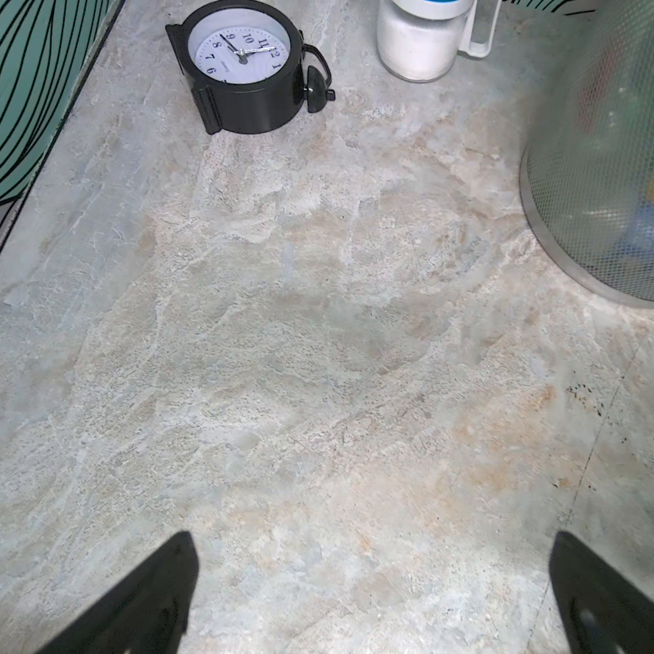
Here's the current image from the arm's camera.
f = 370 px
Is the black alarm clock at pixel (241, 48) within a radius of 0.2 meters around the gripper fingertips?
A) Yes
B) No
B

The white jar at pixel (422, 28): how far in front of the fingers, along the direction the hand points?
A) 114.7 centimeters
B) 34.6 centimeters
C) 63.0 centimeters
B

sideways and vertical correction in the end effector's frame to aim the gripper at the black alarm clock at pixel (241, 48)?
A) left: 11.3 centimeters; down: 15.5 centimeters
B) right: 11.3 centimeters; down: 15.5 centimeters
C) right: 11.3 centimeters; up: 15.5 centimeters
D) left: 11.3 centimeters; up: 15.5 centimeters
D

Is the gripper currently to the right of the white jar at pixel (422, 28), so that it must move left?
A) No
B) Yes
A

